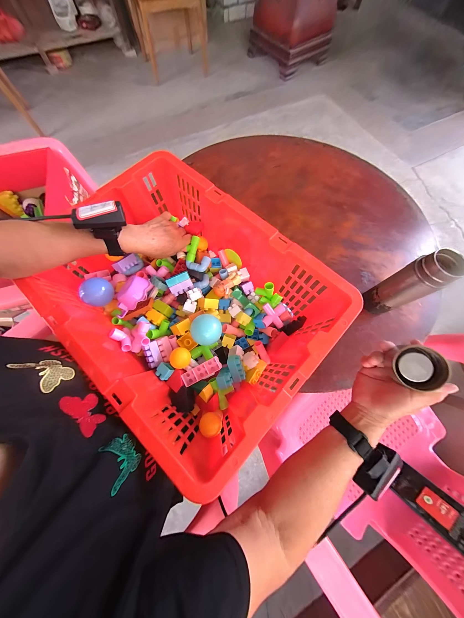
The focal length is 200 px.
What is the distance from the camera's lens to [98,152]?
4.553ft

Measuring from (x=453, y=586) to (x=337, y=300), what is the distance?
565 millimetres

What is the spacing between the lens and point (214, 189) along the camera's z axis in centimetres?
36.5

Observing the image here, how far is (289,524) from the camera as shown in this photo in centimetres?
23.6

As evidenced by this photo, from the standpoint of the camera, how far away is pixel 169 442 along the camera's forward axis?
0.244 m

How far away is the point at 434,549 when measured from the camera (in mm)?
403

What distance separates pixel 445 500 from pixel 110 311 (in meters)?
0.836

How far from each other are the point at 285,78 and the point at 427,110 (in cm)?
108.7

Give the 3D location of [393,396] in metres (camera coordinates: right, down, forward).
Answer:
(0.232, 0.126, 0.280)

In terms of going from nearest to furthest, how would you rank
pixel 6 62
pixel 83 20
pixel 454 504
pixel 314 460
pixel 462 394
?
pixel 314 460, pixel 454 504, pixel 462 394, pixel 6 62, pixel 83 20

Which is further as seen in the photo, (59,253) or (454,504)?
(454,504)

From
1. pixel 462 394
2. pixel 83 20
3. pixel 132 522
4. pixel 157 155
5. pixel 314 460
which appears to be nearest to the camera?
pixel 132 522

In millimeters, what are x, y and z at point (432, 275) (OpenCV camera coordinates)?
(330, -56, 321)

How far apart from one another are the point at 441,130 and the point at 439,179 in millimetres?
477

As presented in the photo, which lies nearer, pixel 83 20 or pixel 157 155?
pixel 157 155

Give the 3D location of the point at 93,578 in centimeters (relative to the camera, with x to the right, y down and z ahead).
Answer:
(-10.1, 19.7, 14.2)

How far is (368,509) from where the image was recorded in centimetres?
48.7

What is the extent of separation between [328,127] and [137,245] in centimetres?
180.1

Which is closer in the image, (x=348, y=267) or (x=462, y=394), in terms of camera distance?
(x=348, y=267)

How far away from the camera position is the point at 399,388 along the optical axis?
0.931ft

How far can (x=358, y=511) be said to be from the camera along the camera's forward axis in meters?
0.483

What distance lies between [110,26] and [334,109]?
180.1 centimetres

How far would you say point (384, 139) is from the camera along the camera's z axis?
1.384 meters
